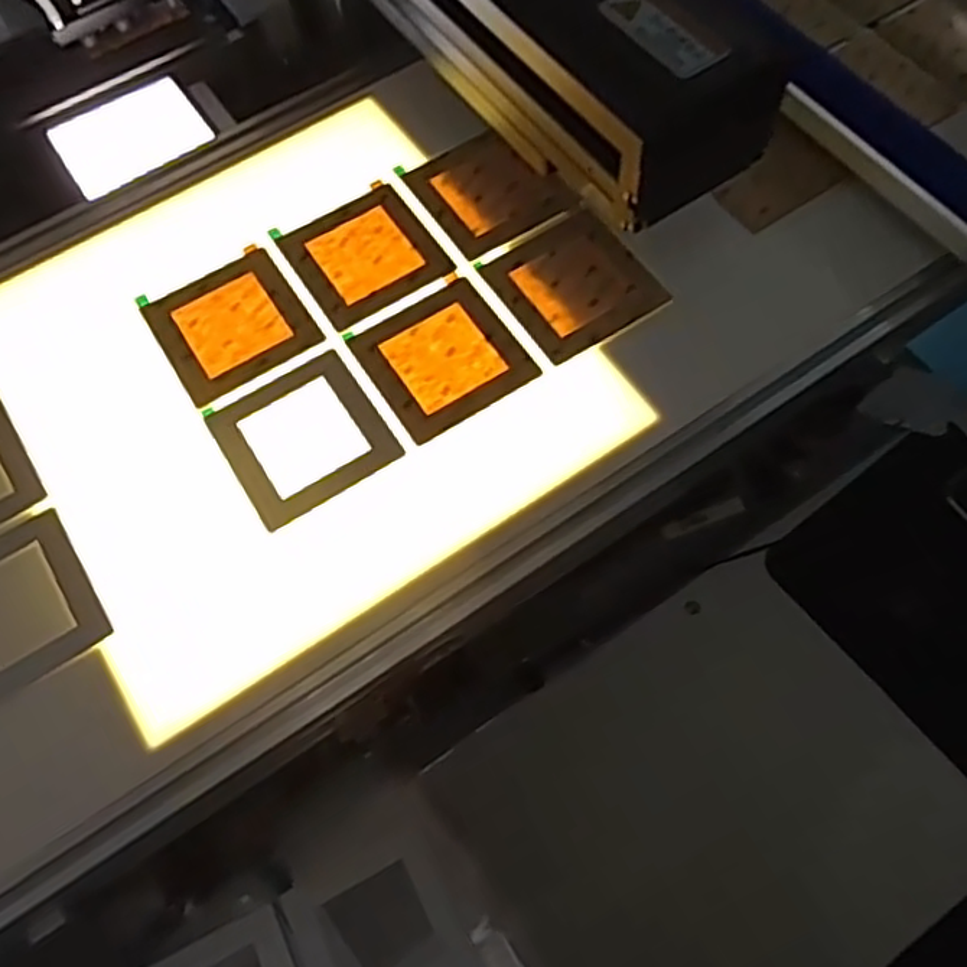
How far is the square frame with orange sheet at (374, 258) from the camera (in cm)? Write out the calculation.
Opposite edges: (305, 287), (423, 225)
Actual span ≈ 7.8 cm
Span in the image = √((423 − 305)² + (287 − 225)²) = 133 px
Focal length ≈ 870 px
Depth = focal length × actual span ÷ span in the image = 870 × 7.8 ÷ 133 = 51.0 cm
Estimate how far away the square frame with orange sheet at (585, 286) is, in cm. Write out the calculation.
Opposite edges: (516, 318), (629, 250)
Actual span ≈ 7.5 cm
Span in the image = √((629 − 516)² + (318 − 250)²) = 132 px
Depth = focal length × actual span ÷ span in the image = 870 × 7.5 ÷ 132 = 49.4 cm
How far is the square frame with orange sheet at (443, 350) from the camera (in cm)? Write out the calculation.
Opposite edges: (381, 395), (501, 322)
Actual span ≈ 7.7 cm
Span in the image = √((501 − 381)² + (395 − 322)²) = 140 px
Depth = focal length × actual span ÷ span in the image = 870 × 7.7 ÷ 140 = 47.9 cm
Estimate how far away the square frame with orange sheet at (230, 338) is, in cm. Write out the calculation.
Opposite edges: (166, 357), (291, 288)
Actual span ≈ 8.1 cm
Span in the image = √((291 − 166)² + (357 − 288)²) = 143 px
Depth = focal length × actual span ÷ span in the image = 870 × 8.1 ÷ 143 = 49.3 cm
